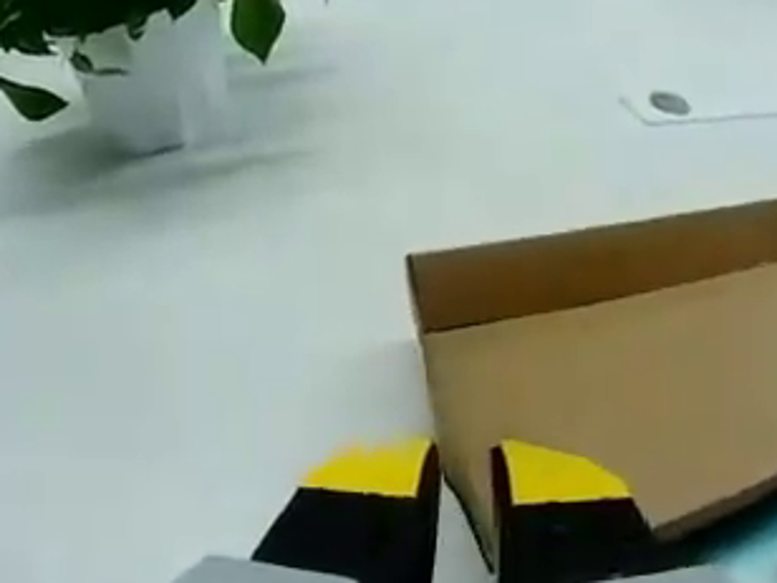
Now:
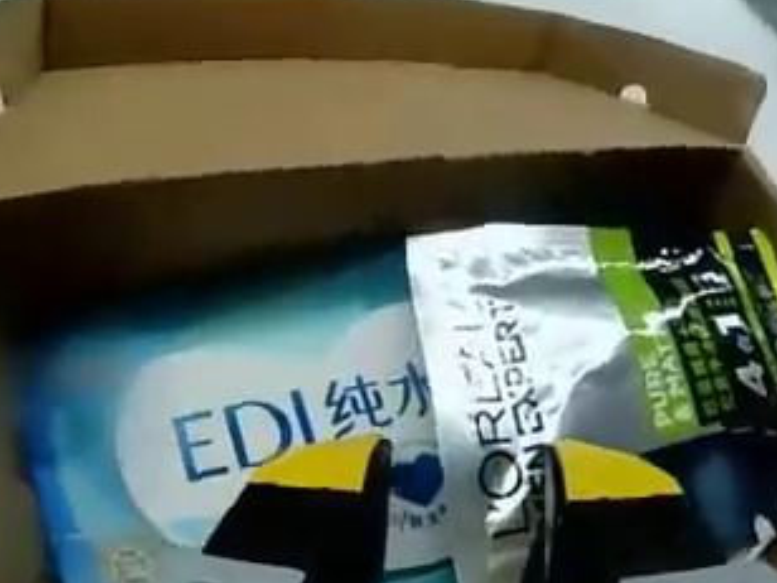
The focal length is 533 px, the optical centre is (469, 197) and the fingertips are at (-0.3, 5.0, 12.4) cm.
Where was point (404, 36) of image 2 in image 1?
[737, 247]
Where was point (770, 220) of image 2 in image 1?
out of view
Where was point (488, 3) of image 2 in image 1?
out of view
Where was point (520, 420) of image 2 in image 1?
out of view
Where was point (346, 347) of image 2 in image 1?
out of view
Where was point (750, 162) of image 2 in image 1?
out of view
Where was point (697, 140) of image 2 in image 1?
out of view
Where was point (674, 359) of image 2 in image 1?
out of view
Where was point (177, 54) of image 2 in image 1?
[555, 304]
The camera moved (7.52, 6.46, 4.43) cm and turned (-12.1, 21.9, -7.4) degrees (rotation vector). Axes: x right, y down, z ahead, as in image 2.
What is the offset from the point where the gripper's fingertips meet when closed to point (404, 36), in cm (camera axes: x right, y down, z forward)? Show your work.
Match in image 1: (737, 247)
Lens distortion: too large to triangulate
Depth by eye ≈ 27.9 cm
Right of the camera ≈ -3.5 cm
Down from the camera ≈ -8.7 cm
From the fingertips = (right, down, depth) - fingertips = (-3.5, -8.7, 27.9) - (-0.3, 5.0, 12.4) = (-3.2, -13.7, 15.5) cm
Would closing now pinch that exact spot? no
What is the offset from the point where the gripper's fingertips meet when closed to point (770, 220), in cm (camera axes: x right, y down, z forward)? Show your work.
Match in image 1: out of view, so can't triangulate
Depth by eye ≈ 20.7 cm
Right of the camera ≈ 13.2 cm
Down from the camera ≈ 1.0 cm
From the fingertips = (right, down, depth) - fingertips = (13.2, 1.0, 20.7) - (-0.3, 5.0, 12.4) = (13.5, -4.0, 8.3) cm
Would closing now pinch that exact spot? no
